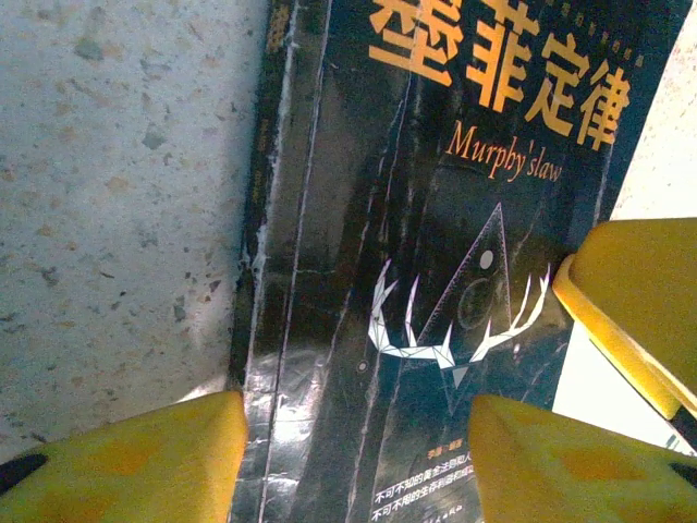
- In which direction and by how much should the end effector translate sideways to align with the book?
A) left 22 millimetres B) right 22 millimetres
- B
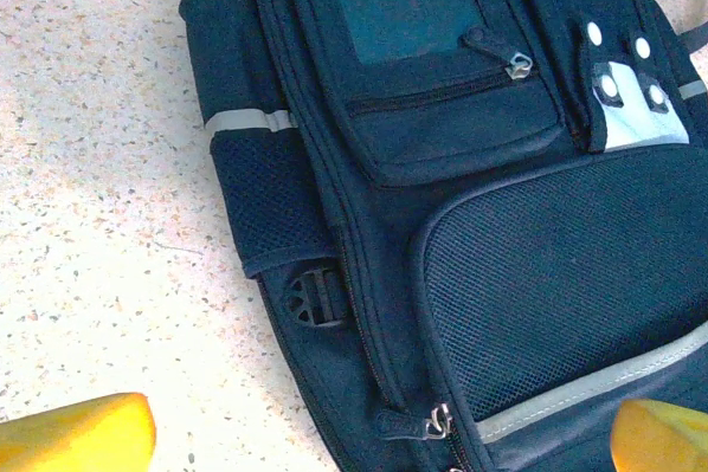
- In which direction and by how much should the end effector translate sideways to align with the bag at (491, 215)?
A) left 51 millimetres B) right 51 millimetres
- B
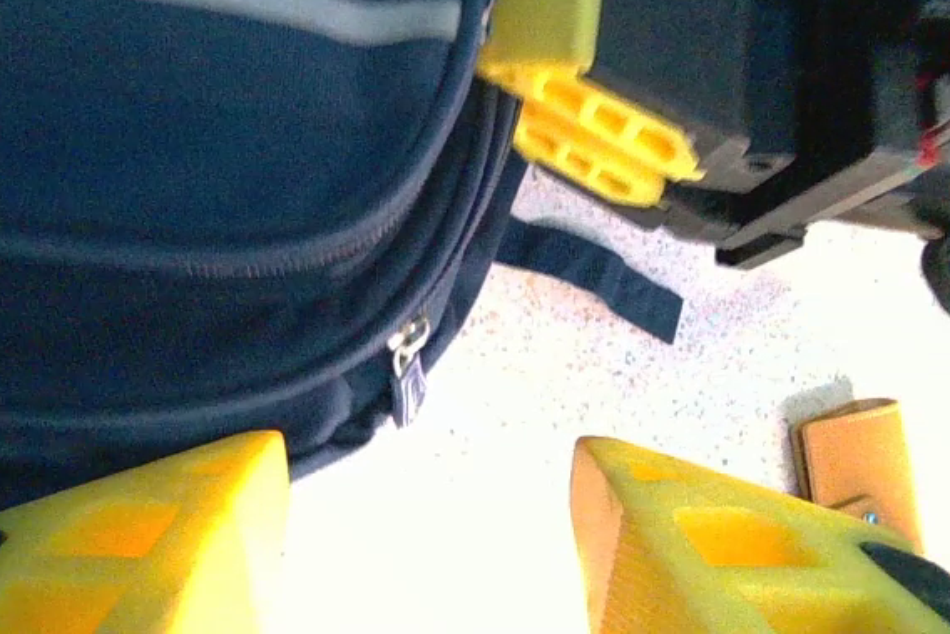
- In which direction and by how much should the end effector translate sideways to align with the navy fabric at (547, 250)?
A) right 52 millimetres B) left 52 millimetres
- A
